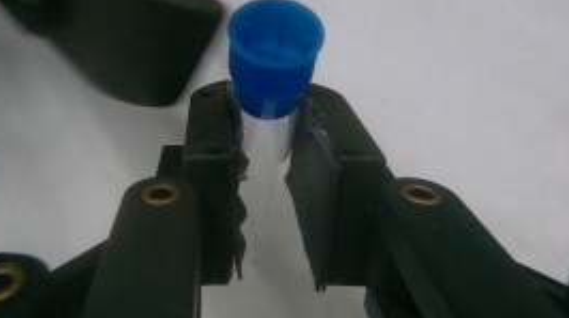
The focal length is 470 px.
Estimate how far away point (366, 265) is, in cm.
7.8
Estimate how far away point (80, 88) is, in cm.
25.5
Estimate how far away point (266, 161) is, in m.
0.089
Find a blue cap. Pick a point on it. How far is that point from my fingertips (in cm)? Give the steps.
Where the fingertips would meet: pixel (254, 124), depth ~ 11.2 cm
Blue cap: pixel (277, 33), depth ~ 7.0 cm
Ahead = object depth - fingertip depth = 7.0 - 11.2 = -4.2 cm
Right of the fingertips ~ 0.0 cm
Down from the fingertips ~ -1.6 cm
Straight-line distance = sqrt(ahead**2 + right**2 + down**2) = sqrt((-4.2)**2 + 0.0**2 + (-1.6)**2) = 4.5 cm
